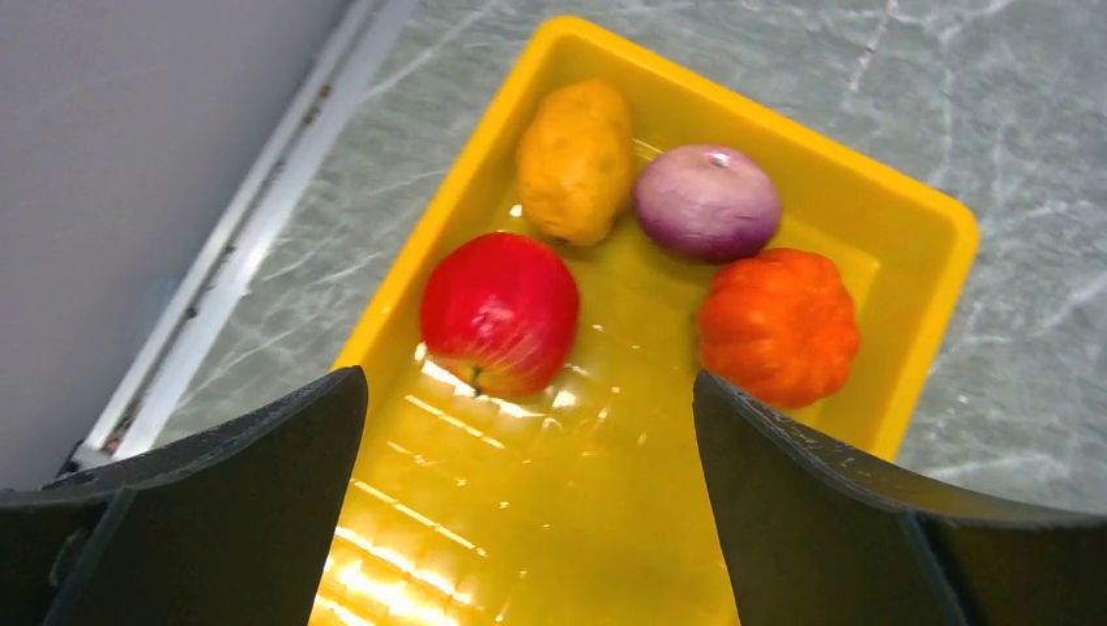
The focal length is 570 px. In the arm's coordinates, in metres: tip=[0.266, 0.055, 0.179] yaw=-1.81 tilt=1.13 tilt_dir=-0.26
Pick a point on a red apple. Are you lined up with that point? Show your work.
Red apple: pixel (501, 296)
Going straight down, the gripper lands at: (526, 421)
Gap right in the picture ≈ -0.012 m
Gap up in the picture ≈ 0.050 m
Picture right, in the arm's axes = (cos(yaw), sin(yaw)) = (cos(-1.81), sin(-1.81)) = (-0.237, -0.972)
Picture up, in the arm's axes = (-sin(yaw), cos(yaw)) = (0.972, -0.237)
Move = gap right × picture right + gap up × picture up = -0.012 × (-0.237, -0.972) + 0.050 × (0.972, -0.237) = (0.051, 0.000) m
New position = tip + move = (0.266, 0.055) + (0.051, 0.000) = (0.317, 0.055) m
Distance to move = √(0.051² + 0.000²) = 0.051 m
Lined up (within 0.02 m)? 0.051 ≥ 0.02, so no
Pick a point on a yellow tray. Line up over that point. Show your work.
Yellow tray: pixel (528, 509)
Going straight down, the gripper lands at: (526, 421)
Gap right in the picture ≈ 0.002 m
Gap up in the picture ≈ -0.046 m
Picture right, in the arm's axes = (cos(yaw), sin(yaw)) = (cos(-1.81), sin(-1.81)) = (-0.237, -0.972)
Picture up, in the arm's axes = (-sin(yaw), cos(yaw)) = (0.972, -0.237)
Move = gap right × picture right + gap up × picture up = 0.002 × (-0.237, -0.972) + (-0.046) × (0.972, -0.237) = (-0.045, 0.009) m
New position = tip + move = (0.266, 0.055) + (-0.045, 0.009) = (0.221, 0.064) m
Distance to move = √((-0.045)² + 0.009²) = 0.046 m
Lined up before the move (within 0.02 m)? 0.046 ≥ 0.02, so no
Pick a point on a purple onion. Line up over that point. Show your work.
Purple onion: pixel (705, 192)
Going straight down, the gripper lands at: (526, 421)
Gap right in the picture ≈ 0.084 m
Gap up in the picture ≈ 0.106 m
Picture right, in the arm's axes = (cos(yaw), sin(yaw)) = (cos(-1.81), sin(-1.81)) = (-0.237, -0.972)
Picture up, in the arm's axes = (-sin(yaw), cos(yaw)) = (0.972, -0.237)
Move = gap right × picture right + gap up × picture up = 0.084 × (-0.237, -0.972) + 0.106 × (0.972, -0.237) = (0.083, -0.107) m
New position = tip + move = (0.266, 0.055) + (0.083, -0.107) = (0.349, -0.052) m
Distance to move = √(0.083² + (-0.107)²) = 0.135 m
Lined up before the move (within 0.02 m)? 0.135 ≥ 0.02, so no
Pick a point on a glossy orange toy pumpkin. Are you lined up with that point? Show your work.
Glossy orange toy pumpkin: pixel (778, 318)
Going straight down, the gripper lands at: (526, 421)
Gap right in the picture ≈ 0.115 m
Gap up in the picture ≈ 0.044 m
Picture right, in the arm's axes = (cos(yaw), sin(yaw)) = (cos(-1.81), sin(-1.81)) = (-0.237, -0.972)
Picture up, in the arm's axes = (-sin(yaw), cos(yaw)) = (0.972, -0.237)
Move = gap right × picture right + gap up × picture up = 0.115 × (-0.237, -0.972) + 0.044 × (0.972, -0.237) = (0.016, -0.122) m
New position = tip + move = (0.266, 0.055) + (0.016, -0.122) = (0.282, -0.067) m
Distance to move = √(0.016² + (-0.122)²) = 0.123 m
Lined up (within 0.02 m)? 0.123 ≥ 0.02, so no
